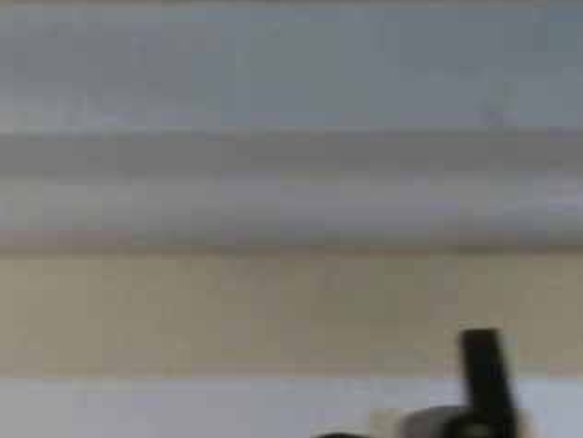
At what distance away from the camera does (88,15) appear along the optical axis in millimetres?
348

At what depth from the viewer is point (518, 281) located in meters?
0.321

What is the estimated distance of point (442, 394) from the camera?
31.4 centimetres

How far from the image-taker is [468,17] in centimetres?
33.6

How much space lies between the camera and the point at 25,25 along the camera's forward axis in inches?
13.74

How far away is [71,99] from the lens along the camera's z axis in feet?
1.124

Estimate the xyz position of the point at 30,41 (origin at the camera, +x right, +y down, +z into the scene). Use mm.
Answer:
(-79, -54, 348)

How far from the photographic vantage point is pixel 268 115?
0.335 meters

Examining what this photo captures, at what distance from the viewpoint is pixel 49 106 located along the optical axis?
13.49 inches

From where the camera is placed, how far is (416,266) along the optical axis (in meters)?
0.325
